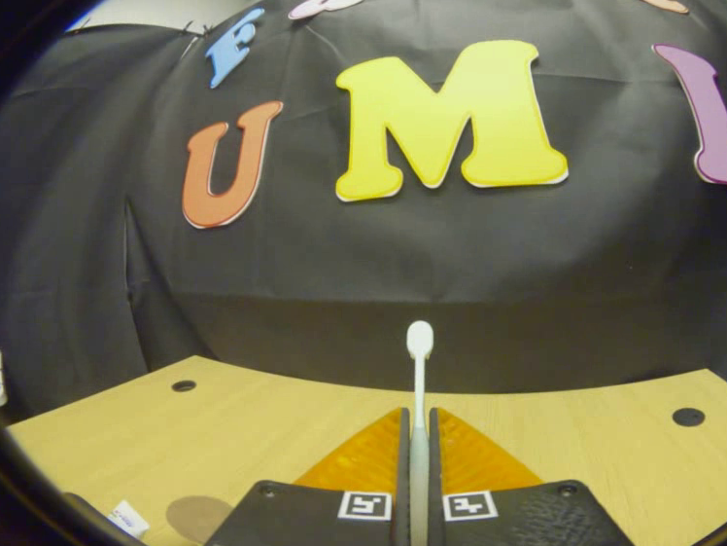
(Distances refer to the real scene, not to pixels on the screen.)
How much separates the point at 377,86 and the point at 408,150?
168mm

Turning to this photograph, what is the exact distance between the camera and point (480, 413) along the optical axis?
14.70 inches

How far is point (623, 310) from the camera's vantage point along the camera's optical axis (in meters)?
0.311

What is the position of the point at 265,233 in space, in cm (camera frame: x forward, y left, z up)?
(54.8, 18.1, 8.2)

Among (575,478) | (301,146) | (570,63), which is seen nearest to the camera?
(575,478)

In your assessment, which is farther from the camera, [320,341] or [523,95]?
[320,341]

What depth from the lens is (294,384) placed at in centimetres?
53.8

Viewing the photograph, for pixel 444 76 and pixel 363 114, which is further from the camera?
pixel 363 114

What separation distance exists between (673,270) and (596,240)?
137 mm

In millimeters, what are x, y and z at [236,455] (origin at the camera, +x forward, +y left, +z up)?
(320, 183, -268)

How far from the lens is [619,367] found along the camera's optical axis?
1.063ft

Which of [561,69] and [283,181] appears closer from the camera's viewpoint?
[561,69]

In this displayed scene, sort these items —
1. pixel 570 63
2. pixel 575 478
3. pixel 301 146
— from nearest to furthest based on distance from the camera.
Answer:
pixel 575 478, pixel 570 63, pixel 301 146

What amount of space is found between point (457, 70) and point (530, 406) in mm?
604

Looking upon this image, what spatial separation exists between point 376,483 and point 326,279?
16.77 inches

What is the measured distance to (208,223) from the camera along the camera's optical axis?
0.621m

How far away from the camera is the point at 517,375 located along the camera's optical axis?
0.393 m

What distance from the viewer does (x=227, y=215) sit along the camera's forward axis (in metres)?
0.594

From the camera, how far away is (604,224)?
0.309m

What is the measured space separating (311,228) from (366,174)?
0.438 feet

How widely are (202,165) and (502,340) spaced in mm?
758

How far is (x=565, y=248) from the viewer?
339 mm

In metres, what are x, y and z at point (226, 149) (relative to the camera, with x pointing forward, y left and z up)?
(0.609, 0.324, 0.313)
